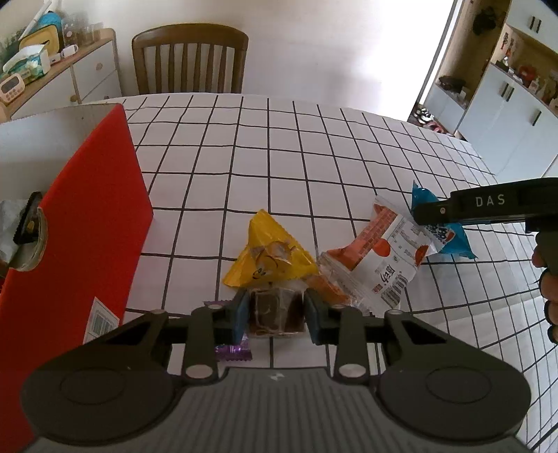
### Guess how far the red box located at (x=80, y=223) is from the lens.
About 0.099 m

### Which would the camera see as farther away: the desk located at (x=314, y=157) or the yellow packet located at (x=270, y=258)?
The desk

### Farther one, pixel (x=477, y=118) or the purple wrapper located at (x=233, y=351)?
Pixel (x=477, y=118)

